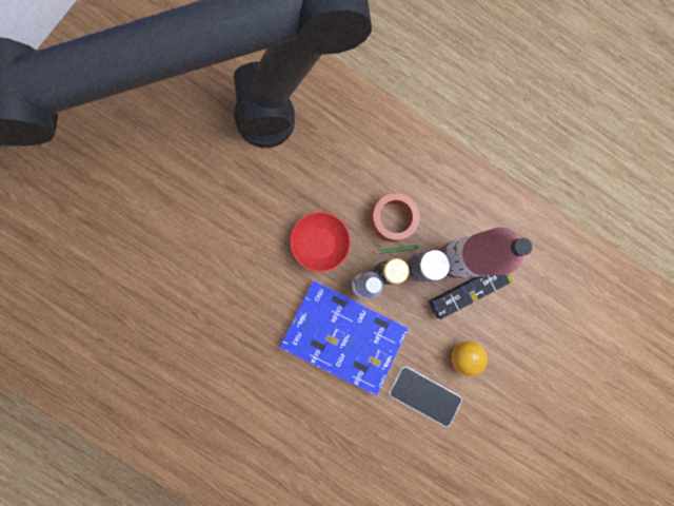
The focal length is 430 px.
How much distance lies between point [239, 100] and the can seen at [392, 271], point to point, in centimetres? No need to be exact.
46
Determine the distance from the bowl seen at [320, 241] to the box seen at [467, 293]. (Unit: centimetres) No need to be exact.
35
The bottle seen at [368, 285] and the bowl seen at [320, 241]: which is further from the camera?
bowl
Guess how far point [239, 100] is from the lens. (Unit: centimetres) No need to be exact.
87
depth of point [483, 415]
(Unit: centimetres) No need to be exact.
100
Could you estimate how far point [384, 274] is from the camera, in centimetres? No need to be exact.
87
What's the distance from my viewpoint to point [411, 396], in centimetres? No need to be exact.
98
